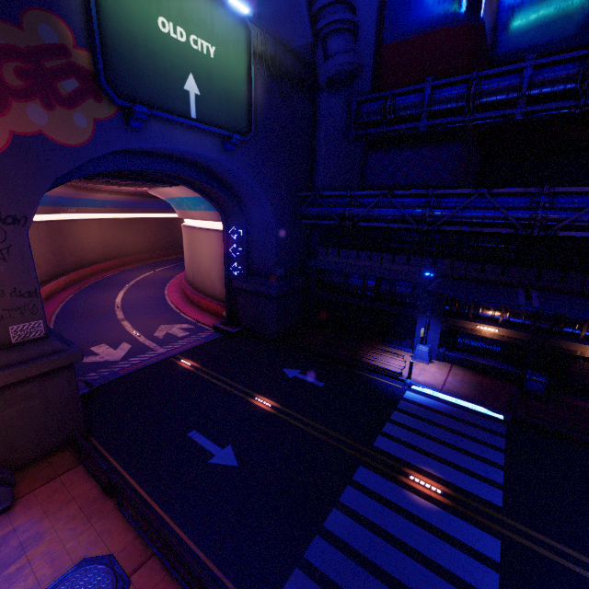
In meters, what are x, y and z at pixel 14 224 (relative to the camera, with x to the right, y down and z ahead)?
(-9.23, -2.32, 9.70)

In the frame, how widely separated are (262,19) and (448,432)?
25519mm

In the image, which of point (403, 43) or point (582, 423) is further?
point (403, 43)

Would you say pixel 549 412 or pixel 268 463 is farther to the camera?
pixel 549 412

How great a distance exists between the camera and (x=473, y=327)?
17.8 m

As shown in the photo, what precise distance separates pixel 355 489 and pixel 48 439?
1165cm

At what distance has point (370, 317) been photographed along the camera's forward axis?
73.4 ft

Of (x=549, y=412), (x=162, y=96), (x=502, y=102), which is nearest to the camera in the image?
(x=162, y=96)

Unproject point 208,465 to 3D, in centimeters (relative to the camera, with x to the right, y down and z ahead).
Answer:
(-330, 654, 1128)

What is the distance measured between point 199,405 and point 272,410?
12.2 ft

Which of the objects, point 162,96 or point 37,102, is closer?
point 37,102

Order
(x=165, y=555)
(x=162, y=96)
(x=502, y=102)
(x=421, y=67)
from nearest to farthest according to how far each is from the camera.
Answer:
1. (x=165, y=555)
2. (x=162, y=96)
3. (x=502, y=102)
4. (x=421, y=67)

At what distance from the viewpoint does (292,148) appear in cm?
2034

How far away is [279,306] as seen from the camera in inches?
853

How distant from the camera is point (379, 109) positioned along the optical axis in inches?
806

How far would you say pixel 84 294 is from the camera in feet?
108

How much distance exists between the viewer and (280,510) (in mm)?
9648

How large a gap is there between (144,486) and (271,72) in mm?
21590

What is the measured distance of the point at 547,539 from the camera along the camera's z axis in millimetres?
8977

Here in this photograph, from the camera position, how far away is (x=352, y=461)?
11.6 meters

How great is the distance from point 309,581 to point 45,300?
1361 inches

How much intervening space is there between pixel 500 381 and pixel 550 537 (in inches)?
374

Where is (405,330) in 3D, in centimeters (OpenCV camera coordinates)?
(790, 259, 2098)
